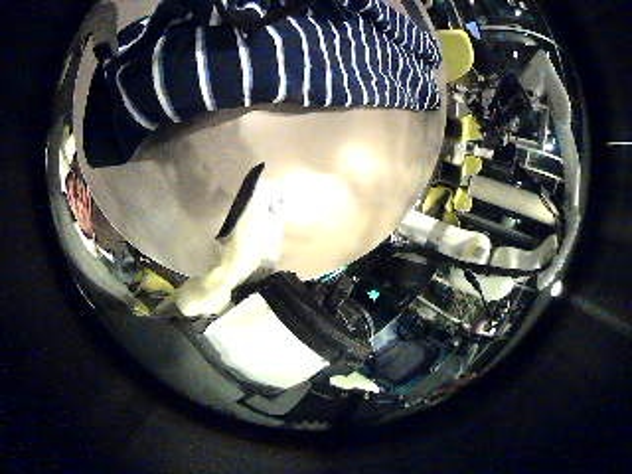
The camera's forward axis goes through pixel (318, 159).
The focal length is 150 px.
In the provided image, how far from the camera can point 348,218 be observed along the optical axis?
23.2cm

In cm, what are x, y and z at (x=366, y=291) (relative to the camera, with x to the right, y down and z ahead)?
(14.8, 40.5, 35.0)

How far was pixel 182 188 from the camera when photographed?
11.3 centimetres

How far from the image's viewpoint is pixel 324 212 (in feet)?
0.671

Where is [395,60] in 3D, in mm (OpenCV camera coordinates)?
(127, -163, 198)

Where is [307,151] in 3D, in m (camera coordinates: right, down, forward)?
(-0.013, -0.010, 0.174)

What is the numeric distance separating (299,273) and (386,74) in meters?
0.339

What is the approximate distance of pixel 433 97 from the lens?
27.3 cm

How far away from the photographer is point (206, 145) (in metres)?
0.120

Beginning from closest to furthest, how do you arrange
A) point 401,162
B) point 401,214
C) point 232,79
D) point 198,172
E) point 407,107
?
point 232,79 < point 198,172 < point 407,107 < point 401,162 < point 401,214

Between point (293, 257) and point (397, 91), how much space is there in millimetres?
300

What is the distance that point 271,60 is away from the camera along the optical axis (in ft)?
0.340

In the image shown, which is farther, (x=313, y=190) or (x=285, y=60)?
(x=313, y=190)

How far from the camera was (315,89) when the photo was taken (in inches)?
5.28

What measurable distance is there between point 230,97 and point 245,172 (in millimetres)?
77

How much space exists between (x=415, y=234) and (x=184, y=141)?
0.563 m

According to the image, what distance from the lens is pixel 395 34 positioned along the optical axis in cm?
18.2

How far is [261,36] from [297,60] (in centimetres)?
3.7

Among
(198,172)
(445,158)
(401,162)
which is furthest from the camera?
(445,158)

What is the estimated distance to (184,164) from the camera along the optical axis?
0.111 metres

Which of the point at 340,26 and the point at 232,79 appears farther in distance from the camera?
the point at 340,26

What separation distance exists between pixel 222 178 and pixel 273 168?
55mm
